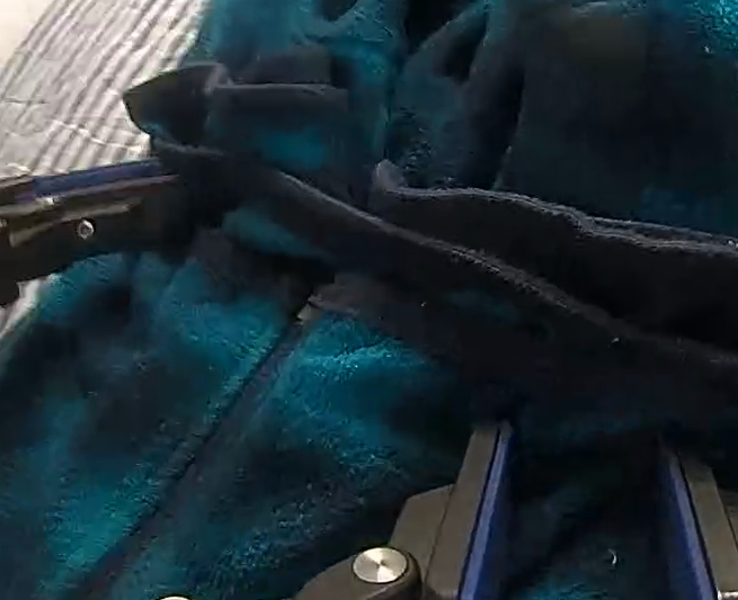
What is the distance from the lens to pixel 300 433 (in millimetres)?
132

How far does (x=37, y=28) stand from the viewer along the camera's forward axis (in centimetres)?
43.2

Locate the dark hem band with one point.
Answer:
(631, 285)

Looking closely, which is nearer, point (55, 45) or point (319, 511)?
point (319, 511)

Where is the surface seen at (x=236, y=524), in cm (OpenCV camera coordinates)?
(-2.9, 4.5, 13.7)

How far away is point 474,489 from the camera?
95mm

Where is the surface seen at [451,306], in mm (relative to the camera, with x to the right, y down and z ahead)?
(14, 1, 121)

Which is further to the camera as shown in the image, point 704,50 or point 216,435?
point 216,435

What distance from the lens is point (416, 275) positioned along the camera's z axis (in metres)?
0.126

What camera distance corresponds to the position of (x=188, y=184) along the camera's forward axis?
0.592ft

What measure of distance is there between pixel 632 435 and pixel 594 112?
0.054m

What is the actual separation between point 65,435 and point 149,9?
258 millimetres

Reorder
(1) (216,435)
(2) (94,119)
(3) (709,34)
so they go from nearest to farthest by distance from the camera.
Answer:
(3) (709,34) < (1) (216,435) < (2) (94,119)

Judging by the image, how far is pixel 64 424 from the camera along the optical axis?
7.51 inches

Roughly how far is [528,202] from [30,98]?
37.4cm

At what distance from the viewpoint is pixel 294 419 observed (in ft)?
0.439

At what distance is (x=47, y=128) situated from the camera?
343 mm
